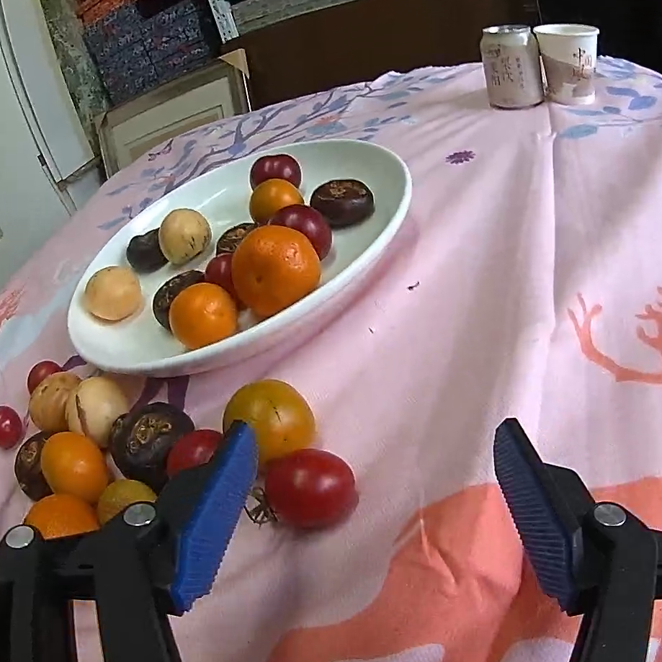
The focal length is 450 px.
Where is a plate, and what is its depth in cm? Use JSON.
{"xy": [136, 344], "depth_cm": 24.9}
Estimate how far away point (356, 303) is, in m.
0.24
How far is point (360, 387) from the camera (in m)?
0.20
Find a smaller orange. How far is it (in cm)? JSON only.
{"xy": [204, 315], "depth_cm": 21.3}
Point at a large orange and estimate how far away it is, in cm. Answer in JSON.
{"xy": [276, 269], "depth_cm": 21.0}
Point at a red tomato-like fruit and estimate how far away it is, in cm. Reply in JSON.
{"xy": [308, 488], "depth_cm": 13.8}
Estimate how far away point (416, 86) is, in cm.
55.7
